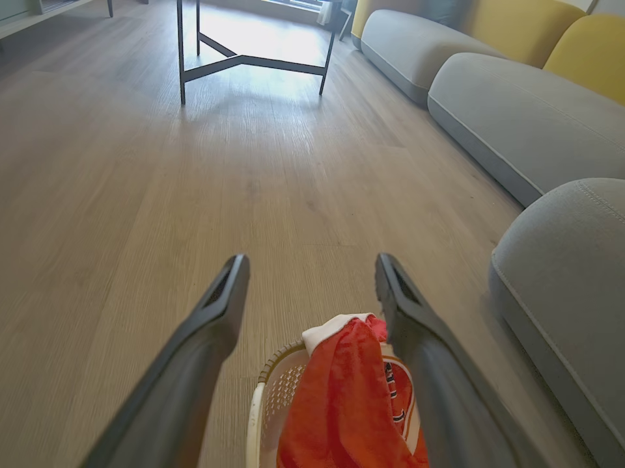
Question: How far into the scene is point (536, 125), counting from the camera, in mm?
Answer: 998

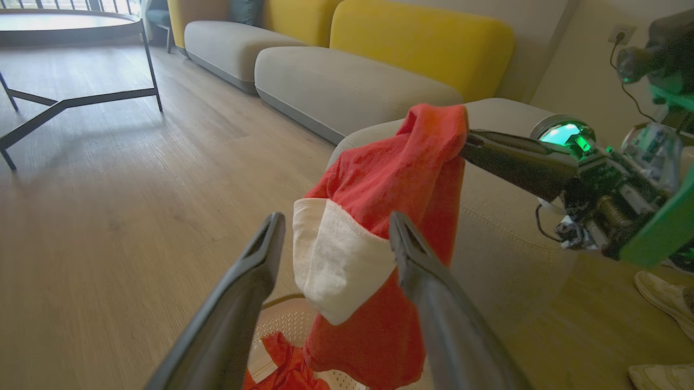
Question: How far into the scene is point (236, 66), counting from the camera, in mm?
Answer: 1758

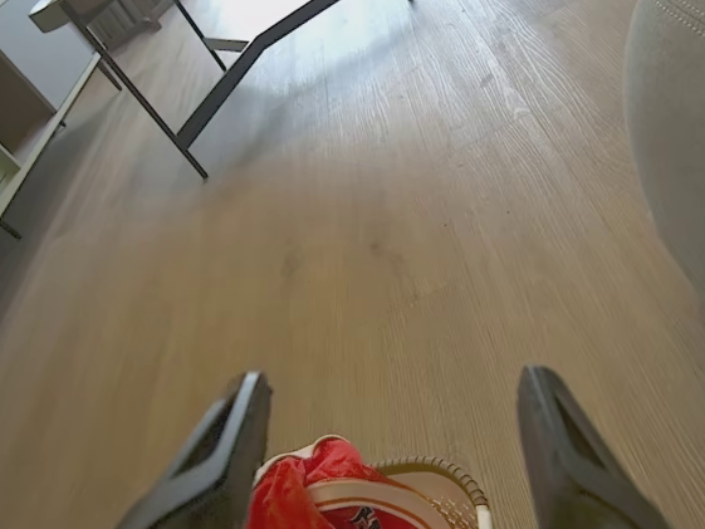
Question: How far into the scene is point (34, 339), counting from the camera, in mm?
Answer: 1415

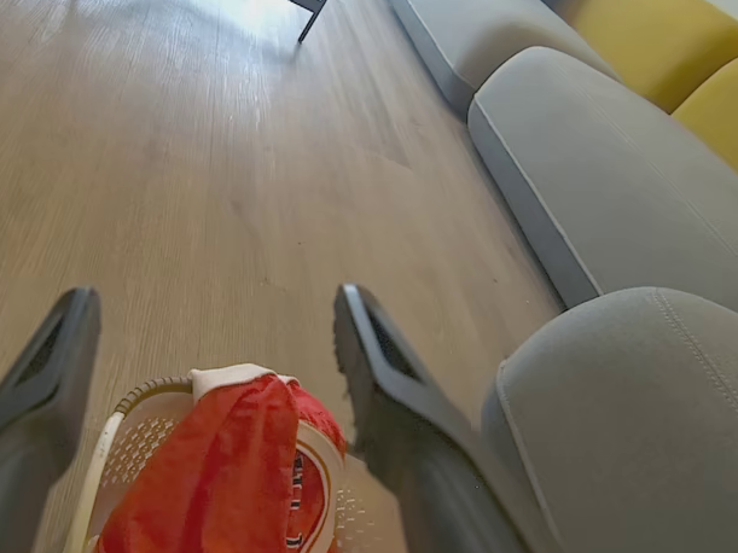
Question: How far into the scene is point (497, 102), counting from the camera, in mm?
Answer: 1754

